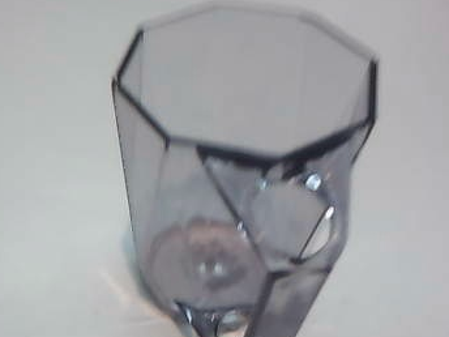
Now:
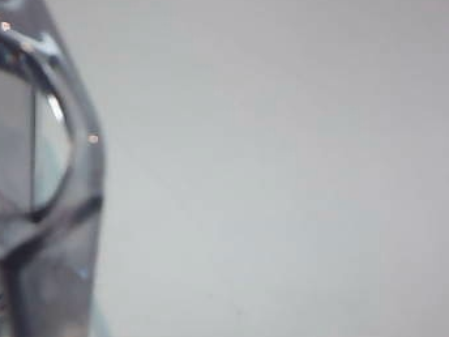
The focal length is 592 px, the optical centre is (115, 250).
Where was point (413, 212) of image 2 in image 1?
out of view
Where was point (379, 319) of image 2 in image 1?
out of view
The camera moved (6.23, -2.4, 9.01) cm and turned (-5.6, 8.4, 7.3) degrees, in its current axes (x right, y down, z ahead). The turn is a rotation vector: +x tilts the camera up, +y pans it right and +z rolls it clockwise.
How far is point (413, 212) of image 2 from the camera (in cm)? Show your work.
Match in image 1: out of view, so can't triangulate
Estimated depth: about 18.6 cm
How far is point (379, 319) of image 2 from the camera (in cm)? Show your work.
Match in image 1: out of view, so can't triangulate
Estimated depth: about 16.6 cm
